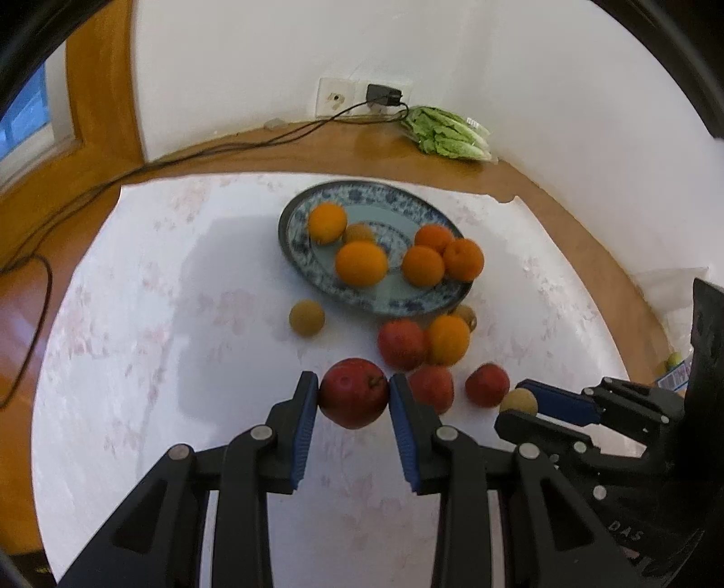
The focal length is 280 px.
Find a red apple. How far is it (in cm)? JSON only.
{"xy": [354, 392], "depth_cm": 10.8}
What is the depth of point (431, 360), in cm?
17.7
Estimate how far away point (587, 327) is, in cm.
24.6
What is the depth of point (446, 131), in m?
0.43
